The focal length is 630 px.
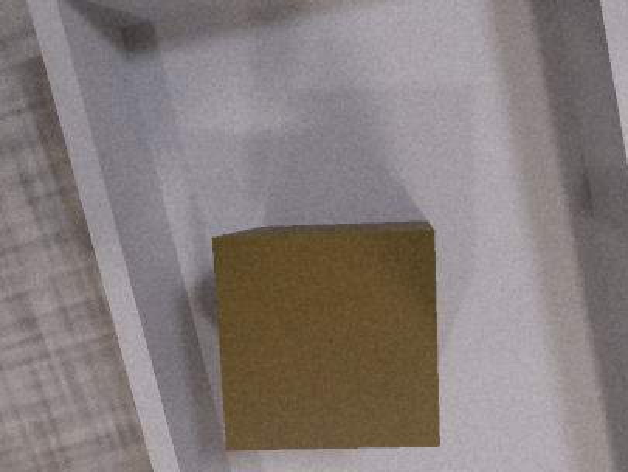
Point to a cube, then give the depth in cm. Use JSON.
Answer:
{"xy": [329, 336], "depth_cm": 15.8}

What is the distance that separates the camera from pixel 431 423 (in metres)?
0.155

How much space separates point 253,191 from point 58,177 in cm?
6.7

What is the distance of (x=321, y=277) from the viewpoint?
157 mm

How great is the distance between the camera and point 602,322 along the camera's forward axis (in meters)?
0.200

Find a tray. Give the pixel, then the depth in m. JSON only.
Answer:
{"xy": [389, 120], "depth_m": 0.206}

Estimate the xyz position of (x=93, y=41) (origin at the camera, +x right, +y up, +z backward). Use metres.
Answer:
(-0.063, 0.056, -0.196)

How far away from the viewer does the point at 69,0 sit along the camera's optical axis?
18.6cm

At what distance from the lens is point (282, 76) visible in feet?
0.690

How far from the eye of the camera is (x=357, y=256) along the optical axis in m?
0.155

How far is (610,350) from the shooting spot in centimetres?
20.0

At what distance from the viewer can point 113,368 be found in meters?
0.229

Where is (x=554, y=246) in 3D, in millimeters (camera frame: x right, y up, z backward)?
(79, -3, -201)
